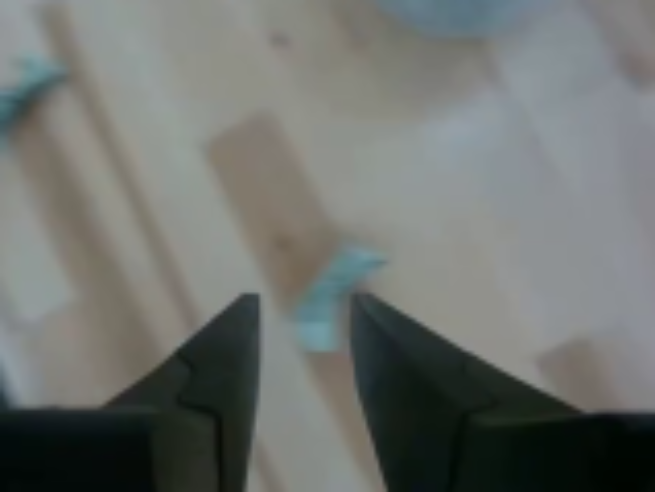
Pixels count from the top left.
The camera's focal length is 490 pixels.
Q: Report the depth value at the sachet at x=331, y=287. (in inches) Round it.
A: 8
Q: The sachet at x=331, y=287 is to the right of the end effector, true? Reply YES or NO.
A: YES
